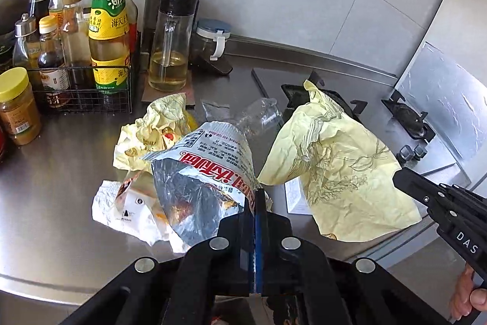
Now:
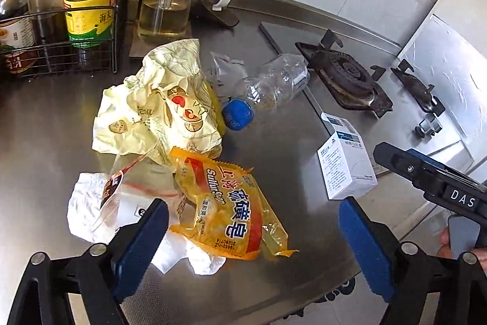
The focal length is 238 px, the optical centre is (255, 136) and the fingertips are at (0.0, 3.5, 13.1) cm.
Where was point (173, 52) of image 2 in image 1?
[166, 103]
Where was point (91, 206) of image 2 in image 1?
[109, 201]
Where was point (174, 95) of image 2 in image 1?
[166, 133]
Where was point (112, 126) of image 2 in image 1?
[127, 152]
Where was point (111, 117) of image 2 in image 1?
[126, 145]
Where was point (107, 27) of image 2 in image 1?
[124, 80]
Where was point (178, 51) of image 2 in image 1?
[170, 102]
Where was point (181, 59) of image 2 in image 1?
[171, 108]
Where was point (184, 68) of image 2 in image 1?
[174, 114]
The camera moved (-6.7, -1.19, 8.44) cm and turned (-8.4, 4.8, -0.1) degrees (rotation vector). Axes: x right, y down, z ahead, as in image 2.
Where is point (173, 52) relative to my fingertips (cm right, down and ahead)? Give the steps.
Match in image 1: (166, 103)
Lens distortion: noticeable, but triangulation still works here
Without the rotation = (166, 103) rotated by (8.4, -4.8, 0.1) degrees = (139, 64)
Parallax in x = 139 − 173 = -34 px
Pixels from centre = 139 − 255 = -116 px
Depth = (focal length × move right − pixels from centre × move ahead) / parallax = (238 × (-6.7) − (-116) × 8.44) / (-34) = (-1594.6 − (-979.04)) / (-34) = -615.56 / (-34) = 18.1 cm
Right of the camera ≈ -6.8 cm
Down from the camera ≈ -7.0 cm
From the fingertips = (right, down, depth) − fingertips = (-6.8, -7.0, 18.1) − (0.0, 3.5, 13.1) = (-6.8, -10.5, 5.0) cm
Between the fingers? no
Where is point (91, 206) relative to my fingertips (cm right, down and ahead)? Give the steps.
Match in image 1: (109, 201)
Lens distortion: too large to triangulate
Estimated depth ≈ 15.3 cm
Right of the camera ≈ -13.3 cm
Down from the camera ≈ 5.6 cm
From the fingertips = (right, down, depth) − fingertips = (-13.3, 5.6, 15.3) − (0.0, 3.5, 13.1) = (-13.3, 2.1, 2.2) cm
Between the fingers? no
